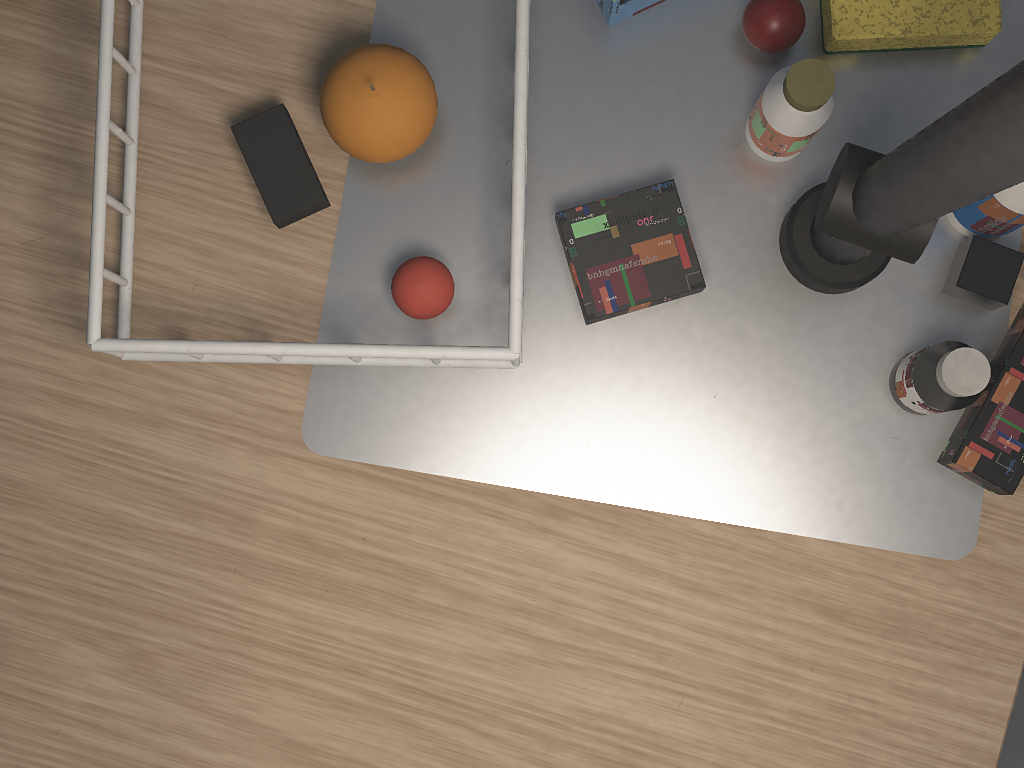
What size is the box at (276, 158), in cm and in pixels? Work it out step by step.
Physical size ≈ 7.7 cm
Edges: (257, 114), (303, 217)
Apparent size = √((303 − 257)² + (217 − 114)²) = 113 px
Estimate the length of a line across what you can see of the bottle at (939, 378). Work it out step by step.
Physical size ≈ 4.3 cm
Edges: (929, 346), (950, 410)
Apparent size = √((950 − 929)² + (410 − 346)²) = 67 px
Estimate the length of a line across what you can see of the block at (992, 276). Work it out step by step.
Physical size ≈ 4.3 cm
Edges: (952, 262), (1014, 284)
Apparent size = √((1014 − 952)² + (284 − 262)²) = 66 px
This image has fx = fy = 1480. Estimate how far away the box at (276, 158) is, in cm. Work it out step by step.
Depth = focal length × physical size / apparent size = 1480 × 7.7 / 113 = 100.8 cm
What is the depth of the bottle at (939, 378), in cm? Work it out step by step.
Depth = focal length × physical size / apparent size = 1480 × 4.3 / 67 = 95.0 cm
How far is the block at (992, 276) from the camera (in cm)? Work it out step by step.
Depth = focal length × physical size / apparent size = 1480 × 4.3 / 66 = 96.4 cm
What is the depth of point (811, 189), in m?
0.988
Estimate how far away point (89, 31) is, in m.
1.035
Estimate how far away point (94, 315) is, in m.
0.941
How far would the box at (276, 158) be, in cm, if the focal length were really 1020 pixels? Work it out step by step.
Depth = focal length × physical size / apparent size = 1020 × 7.7 / 113 = 69.5 cm
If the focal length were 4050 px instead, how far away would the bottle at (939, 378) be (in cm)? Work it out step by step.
Depth = focal length × physical size / apparent size = 4050 × 4.3 / 67 = 259.9 cm
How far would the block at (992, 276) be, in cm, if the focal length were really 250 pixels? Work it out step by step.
Depth = focal length × physical size / apparent size = 250 × 4.3 / 66 = 16.3 cm
